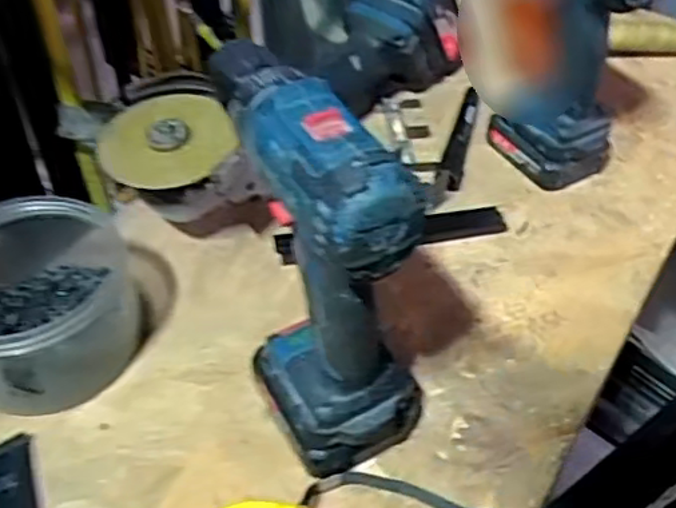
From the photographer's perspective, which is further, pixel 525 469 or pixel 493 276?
pixel 493 276

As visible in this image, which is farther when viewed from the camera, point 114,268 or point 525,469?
point 114,268

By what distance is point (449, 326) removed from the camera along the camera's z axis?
0.520m

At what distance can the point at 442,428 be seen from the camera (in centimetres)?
45.9

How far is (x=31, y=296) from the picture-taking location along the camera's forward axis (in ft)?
1.702

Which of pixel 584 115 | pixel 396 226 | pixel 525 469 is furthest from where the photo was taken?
pixel 584 115

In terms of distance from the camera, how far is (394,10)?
637 mm

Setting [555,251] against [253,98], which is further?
[555,251]

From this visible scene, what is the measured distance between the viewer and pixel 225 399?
0.475 meters

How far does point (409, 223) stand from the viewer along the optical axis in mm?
306

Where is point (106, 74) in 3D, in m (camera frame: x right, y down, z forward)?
(-0.643, -0.501, 2.116)

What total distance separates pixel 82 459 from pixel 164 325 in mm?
102

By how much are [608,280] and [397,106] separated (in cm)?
25.6

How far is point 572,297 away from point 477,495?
172mm

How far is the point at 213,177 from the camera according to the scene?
1.610 ft

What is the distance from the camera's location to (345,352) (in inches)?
15.04

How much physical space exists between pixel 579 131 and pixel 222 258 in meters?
0.294

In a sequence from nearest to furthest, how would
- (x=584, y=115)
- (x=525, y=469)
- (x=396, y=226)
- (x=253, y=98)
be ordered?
1. (x=396, y=226)
2. (x=253, y=98)
3. (x=525, y=469)
4. (x=584, y=115)

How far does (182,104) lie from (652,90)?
460 millimetres

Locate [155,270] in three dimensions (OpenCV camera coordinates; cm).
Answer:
(-13.1, 1.2, 55.3)

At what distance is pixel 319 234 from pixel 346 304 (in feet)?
0.205

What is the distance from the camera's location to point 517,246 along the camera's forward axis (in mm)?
565

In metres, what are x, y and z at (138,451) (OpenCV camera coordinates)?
(-0.116, 0.115, 0.455)
